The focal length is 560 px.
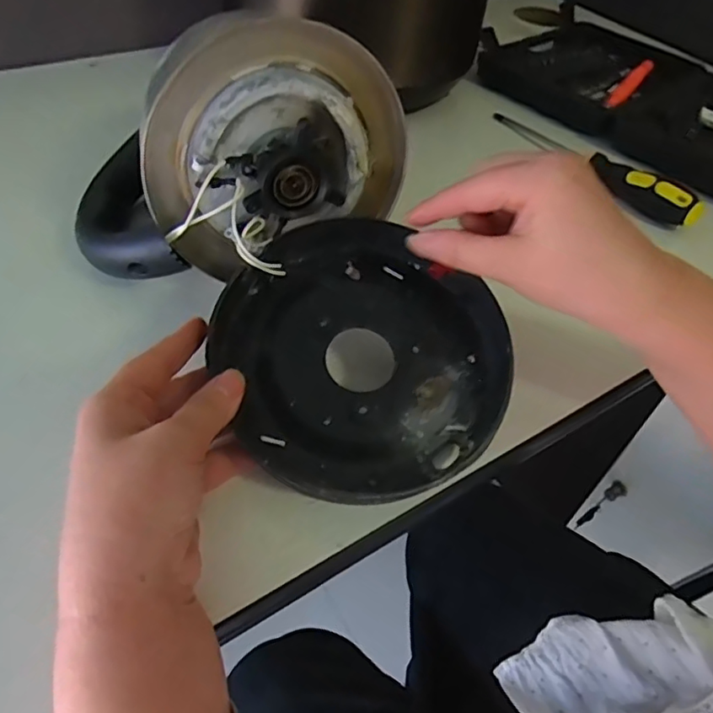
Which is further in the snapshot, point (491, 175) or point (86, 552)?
point (491, 175)

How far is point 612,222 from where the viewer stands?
249 mm

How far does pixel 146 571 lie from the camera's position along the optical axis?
197mm

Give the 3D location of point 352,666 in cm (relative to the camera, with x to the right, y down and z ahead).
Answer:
(-0.3, 27.4, 49.9)

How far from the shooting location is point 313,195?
12.77 inches

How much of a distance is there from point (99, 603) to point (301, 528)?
10.6 centimetres

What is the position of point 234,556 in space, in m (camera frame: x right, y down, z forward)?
(-0.057, 0.093, 0.263)

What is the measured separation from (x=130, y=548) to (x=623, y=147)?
1.809 ft

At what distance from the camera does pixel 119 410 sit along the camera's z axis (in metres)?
0.232

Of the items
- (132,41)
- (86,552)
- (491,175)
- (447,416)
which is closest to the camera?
(86,552)

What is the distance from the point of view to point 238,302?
0.319 metres

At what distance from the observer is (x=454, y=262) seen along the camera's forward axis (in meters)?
0.286

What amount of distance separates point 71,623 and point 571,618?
0.400 metres

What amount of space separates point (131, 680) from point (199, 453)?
79 millimetres

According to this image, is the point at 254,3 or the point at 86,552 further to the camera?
the point at 254,3

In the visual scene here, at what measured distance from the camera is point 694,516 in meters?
0.696

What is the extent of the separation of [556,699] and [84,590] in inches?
15.13

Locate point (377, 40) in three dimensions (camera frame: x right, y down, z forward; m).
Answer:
(0.020, -0.289, 0.516)

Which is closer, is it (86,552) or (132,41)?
(86,552)

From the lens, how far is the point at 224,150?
1.037 ft

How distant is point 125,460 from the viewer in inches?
8.12

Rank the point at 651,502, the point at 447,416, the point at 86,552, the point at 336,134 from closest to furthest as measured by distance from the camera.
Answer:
the point at 86,552 < the point at 447,416 < the point at 336,134 < the point at 651,502

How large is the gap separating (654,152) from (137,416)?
0.510 m
